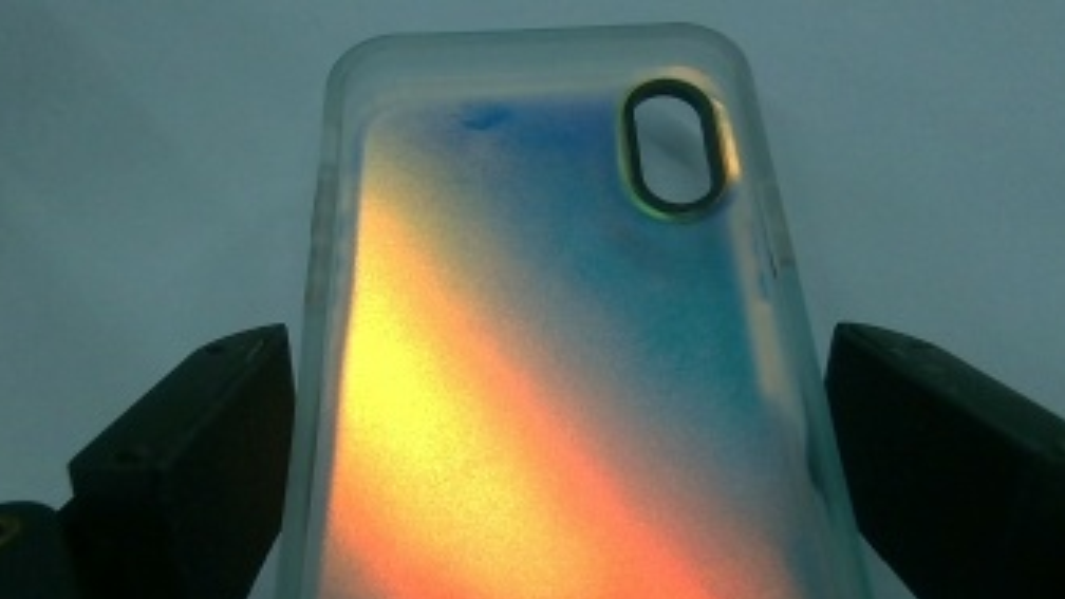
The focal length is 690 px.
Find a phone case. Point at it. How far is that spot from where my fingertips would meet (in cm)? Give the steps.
Where the fingertips would meet: pixel (563, 420), depth: about 11.2 cm
Phone case: pixel (572, 581), depth: about 8.0 cm
Ahead = object depth - fingertip depth = 8.0 - 11.2 = -3.2 cm
Right of the fingertips: about -0.2 cm
Down from the fingertips: about 1.7 cm
Distance = sqrt(ahead^2 + right^2 + down^2) = sqrt((-3.2)^2 + (-0.2)^2 + 1.7^2) = 3.6 cm
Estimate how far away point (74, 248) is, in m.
0.145
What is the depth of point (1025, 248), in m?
0.119
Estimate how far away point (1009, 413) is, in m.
0.070
